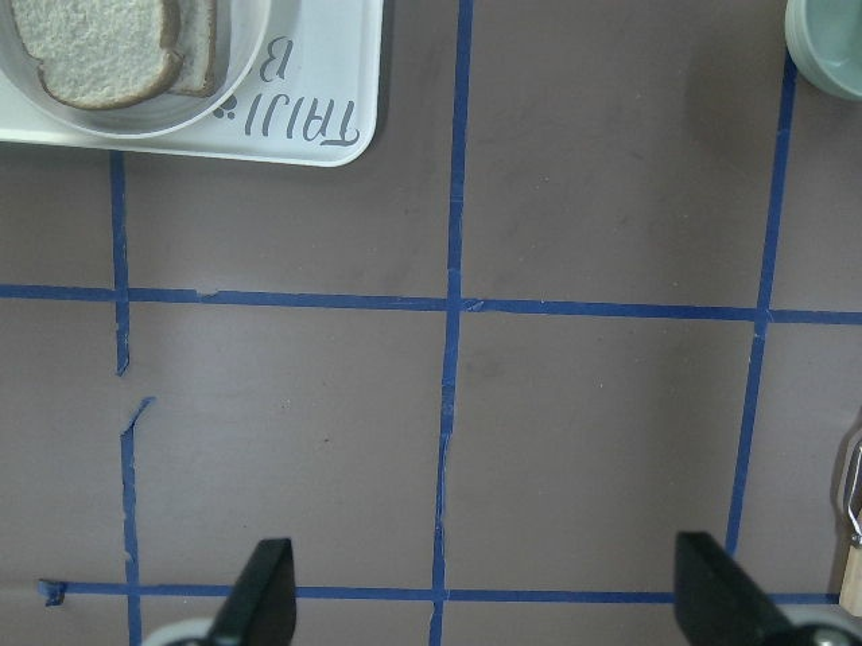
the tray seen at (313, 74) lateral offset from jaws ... Left by 10 centimeters.
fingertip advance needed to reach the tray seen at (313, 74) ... 30 centimeters.
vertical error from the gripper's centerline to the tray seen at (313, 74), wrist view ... Up by 20 centimeters.
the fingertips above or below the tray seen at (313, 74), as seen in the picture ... Below.
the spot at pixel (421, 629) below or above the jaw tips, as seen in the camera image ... Below.
